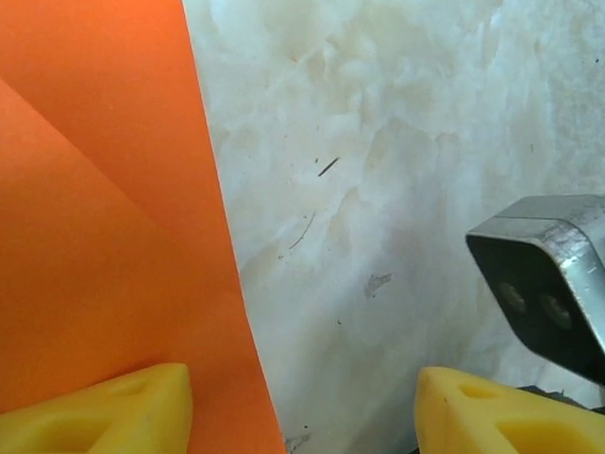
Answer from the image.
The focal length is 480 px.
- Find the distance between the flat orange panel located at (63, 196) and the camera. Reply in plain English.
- 8.3 cm or so.
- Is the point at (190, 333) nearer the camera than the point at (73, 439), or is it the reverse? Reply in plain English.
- Going with the point at (73, 439).
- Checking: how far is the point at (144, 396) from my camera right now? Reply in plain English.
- 7.6 cm from the camera.
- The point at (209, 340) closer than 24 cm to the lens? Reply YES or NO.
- YES
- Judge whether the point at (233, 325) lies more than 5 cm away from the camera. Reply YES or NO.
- YES
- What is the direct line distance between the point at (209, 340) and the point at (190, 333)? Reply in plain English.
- They're about 0.5 cm apart.
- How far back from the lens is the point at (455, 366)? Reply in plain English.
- It's about 18.7 cm away.
